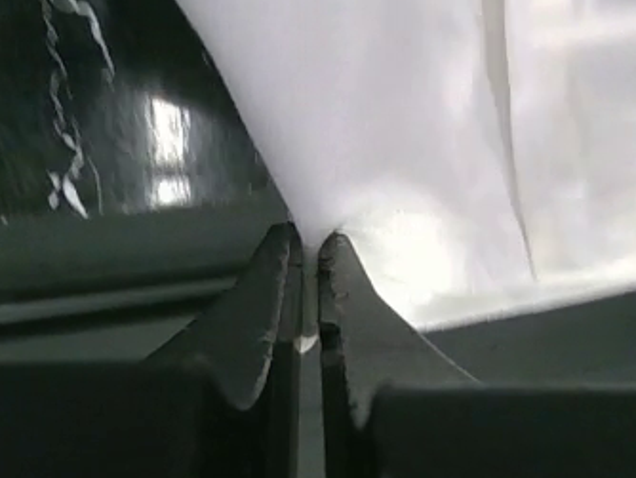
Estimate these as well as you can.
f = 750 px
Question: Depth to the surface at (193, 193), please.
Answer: Depth: 10.1 inches.

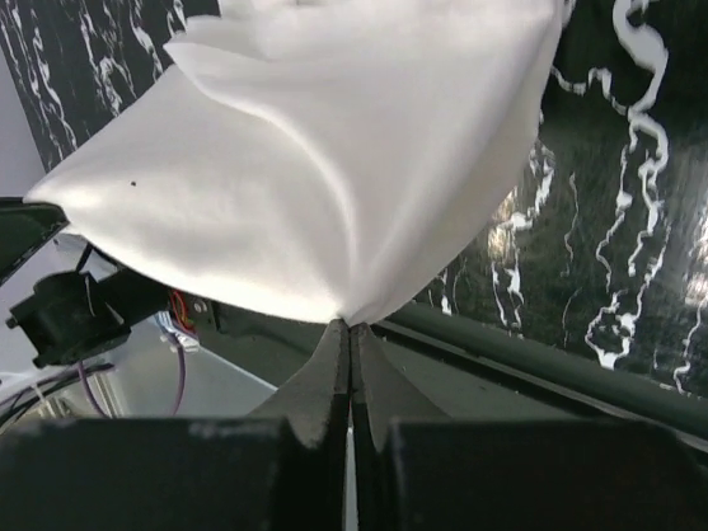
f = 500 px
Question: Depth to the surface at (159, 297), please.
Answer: Depth: 22.0 inches.

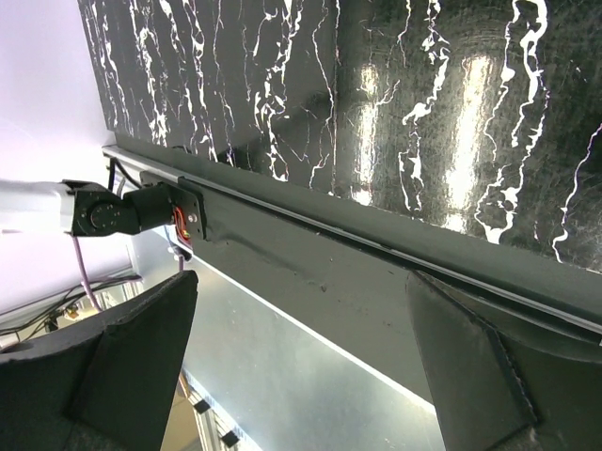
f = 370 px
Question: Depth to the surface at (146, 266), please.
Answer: Depth: 31.3 inches.

